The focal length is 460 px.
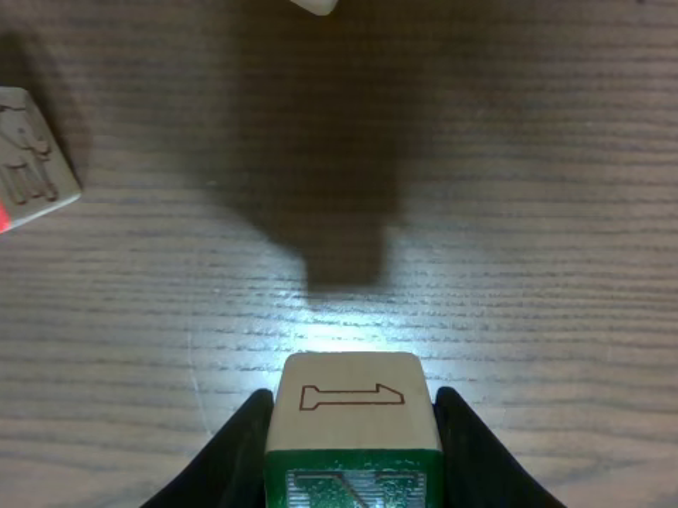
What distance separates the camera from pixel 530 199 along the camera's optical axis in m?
0.13

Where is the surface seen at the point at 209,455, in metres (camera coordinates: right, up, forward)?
(-0.019, -0.030, 0.068)

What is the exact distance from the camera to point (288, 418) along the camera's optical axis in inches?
3.16

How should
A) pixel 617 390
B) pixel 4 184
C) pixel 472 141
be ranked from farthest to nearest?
1. pixel 617 390
2. pixel 472 141
3. pixel 4 184

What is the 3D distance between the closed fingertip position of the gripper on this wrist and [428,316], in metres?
0.05

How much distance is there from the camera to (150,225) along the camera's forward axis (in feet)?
0.42

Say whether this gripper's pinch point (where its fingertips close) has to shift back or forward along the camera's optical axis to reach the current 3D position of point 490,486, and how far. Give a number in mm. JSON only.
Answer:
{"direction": "back", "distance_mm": 36}

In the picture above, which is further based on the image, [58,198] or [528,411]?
[528,411]

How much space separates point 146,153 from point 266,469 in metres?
0.09

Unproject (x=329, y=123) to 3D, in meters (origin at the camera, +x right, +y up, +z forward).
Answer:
(-0.002, 0.034, 0.118)

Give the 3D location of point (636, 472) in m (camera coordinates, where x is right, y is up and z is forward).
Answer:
(0.106, -0.078, 0.160)

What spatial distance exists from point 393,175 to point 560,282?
6.0 cm

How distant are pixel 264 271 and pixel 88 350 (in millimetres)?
61

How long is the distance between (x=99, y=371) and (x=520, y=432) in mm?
138

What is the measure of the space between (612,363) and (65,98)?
17.6cm

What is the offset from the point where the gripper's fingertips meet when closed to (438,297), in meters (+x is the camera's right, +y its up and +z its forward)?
(0.029, 0.021, 0.040)

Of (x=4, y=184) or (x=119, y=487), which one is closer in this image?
(x=4, y=184)

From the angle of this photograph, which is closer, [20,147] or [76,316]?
[20,147]

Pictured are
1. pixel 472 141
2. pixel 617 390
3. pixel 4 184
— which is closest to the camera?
pixel 4 184

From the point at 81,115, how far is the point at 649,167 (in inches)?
5.97

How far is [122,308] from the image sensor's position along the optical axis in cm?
13.5

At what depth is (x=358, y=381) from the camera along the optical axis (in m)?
0.09

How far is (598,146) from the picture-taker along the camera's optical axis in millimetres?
122

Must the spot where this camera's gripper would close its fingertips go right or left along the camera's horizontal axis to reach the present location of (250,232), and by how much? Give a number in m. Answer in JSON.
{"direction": "left", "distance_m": 0.025}

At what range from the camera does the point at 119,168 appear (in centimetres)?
12.2

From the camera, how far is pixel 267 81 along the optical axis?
0.377 feet

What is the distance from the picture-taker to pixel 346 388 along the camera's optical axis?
87 mm
